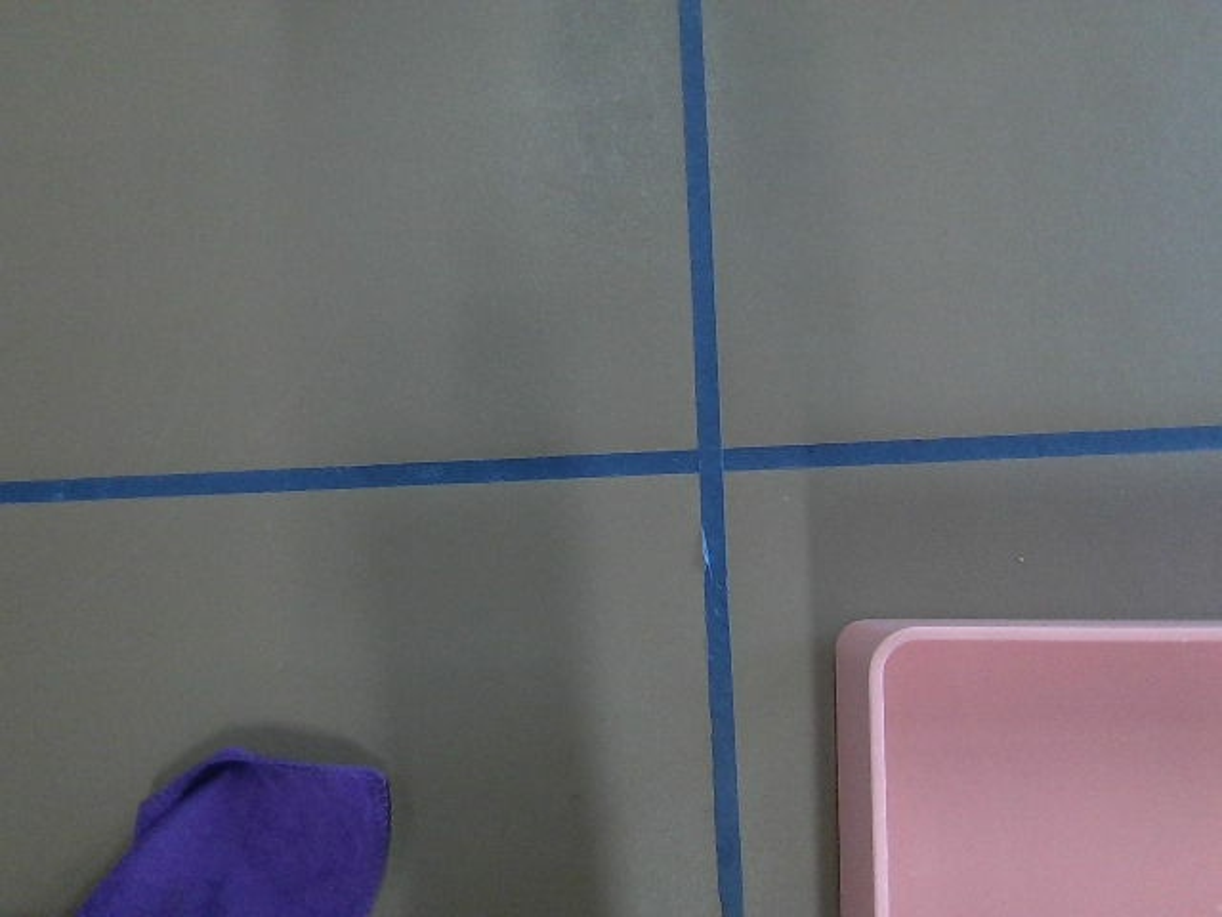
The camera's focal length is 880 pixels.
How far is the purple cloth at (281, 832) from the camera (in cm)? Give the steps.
Actual size ≈ 10.7 cm
Opposite edges: (136, 832), (388, 832)
Apparent size = 388 − 136 = 252 px
Depth = focal length × actual size / apparent size = 880 × 10.7 / 252 = 37.4 cm
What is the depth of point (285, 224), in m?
0.400
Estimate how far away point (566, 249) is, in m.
0.392
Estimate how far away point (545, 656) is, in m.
0.380
